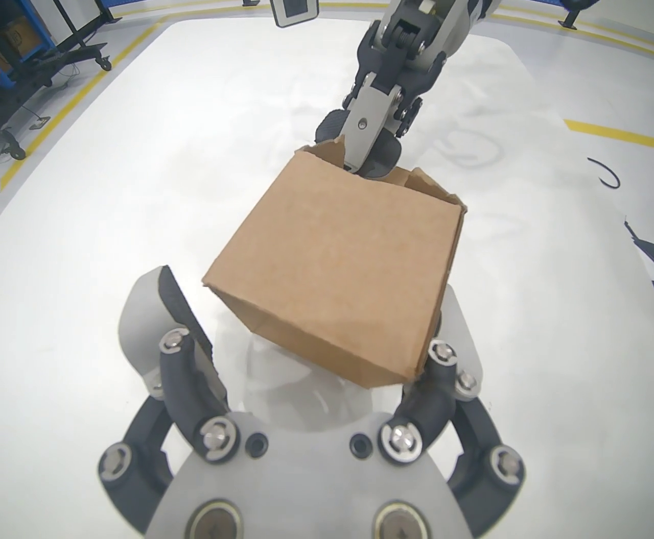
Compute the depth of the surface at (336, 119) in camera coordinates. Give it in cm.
16.6

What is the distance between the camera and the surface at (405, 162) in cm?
23.8

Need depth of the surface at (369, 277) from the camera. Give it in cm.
9.3

